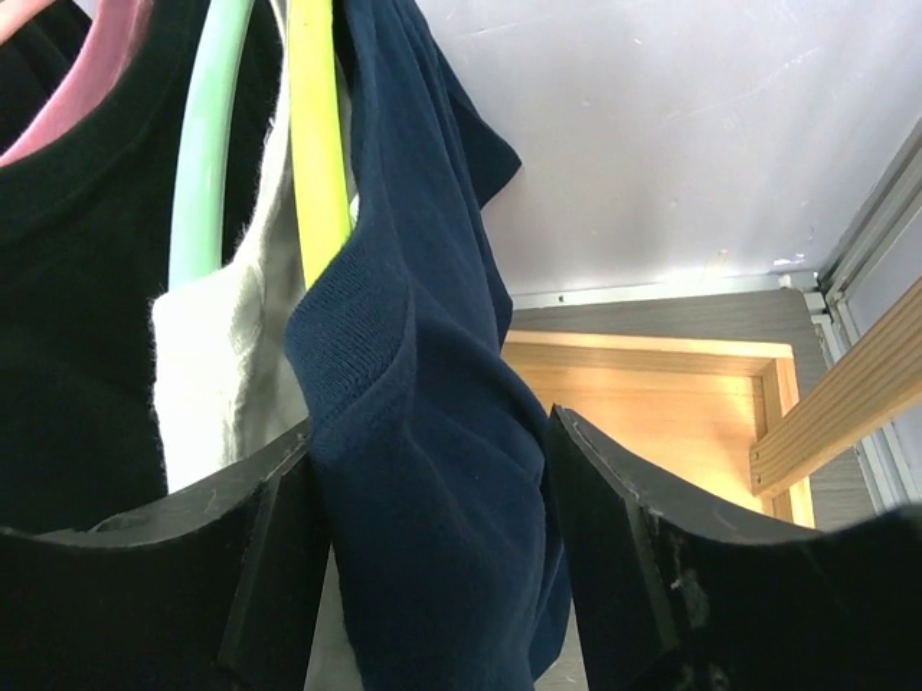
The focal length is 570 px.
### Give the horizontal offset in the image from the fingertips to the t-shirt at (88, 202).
13.2cm to the left.

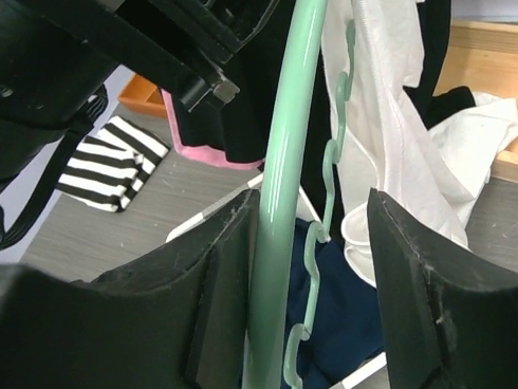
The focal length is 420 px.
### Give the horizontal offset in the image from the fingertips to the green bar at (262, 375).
1.4cm to the left.

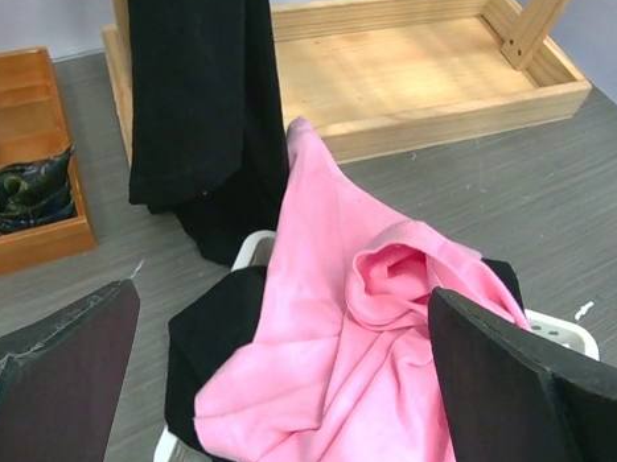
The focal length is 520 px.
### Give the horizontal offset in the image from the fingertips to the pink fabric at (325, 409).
2.1cm to the right.

